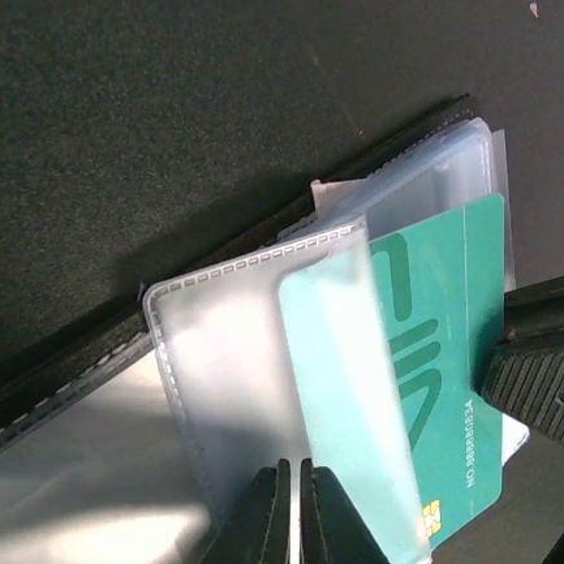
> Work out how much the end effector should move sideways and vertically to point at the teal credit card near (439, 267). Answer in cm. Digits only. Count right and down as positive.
(2.8, -3.6)
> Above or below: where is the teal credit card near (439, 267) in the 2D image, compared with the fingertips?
above
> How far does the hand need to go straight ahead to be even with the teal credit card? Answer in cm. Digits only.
2.4
